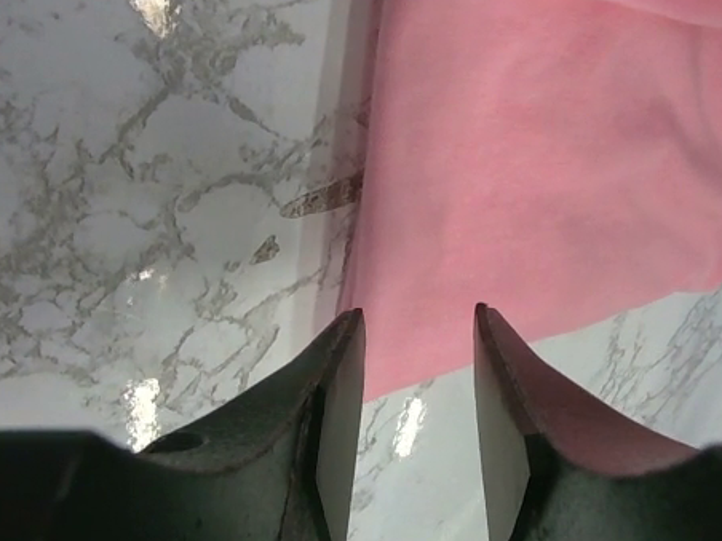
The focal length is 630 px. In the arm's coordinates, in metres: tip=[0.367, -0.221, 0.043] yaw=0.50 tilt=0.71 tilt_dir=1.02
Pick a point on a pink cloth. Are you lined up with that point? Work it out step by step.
Pink cloth: at (599, 21)
Spot straight below the gripper: (364, 280)
Error right in the image ~ 0.077 m
Error up in the image ~ 0.057 m
Image right, in the arm's axes = (cos(yaw), sin(yaw)) = (cos(0.50), sin(0.50)) = (0.878, 0.479)
Image up, in the arm's axes = (-sin(yaw), cos(yaw)) = (-0.479, 0.878)
Move = error right * image right + error up * image up = 0.077 * (0.878, 0.479) + 0.057 * (-0.479, 0.878) = (0.040, 0.087) m
Goal = tip + move = (0.367, -0.221) + (0.040, 0.087) = (0.407, -0.134) m
Distance to move = sqrt(0.040**2 + 0.087**2) = 0.096 m
Lined up (within 0.02 m)? 0.096 >= 0.02, so no
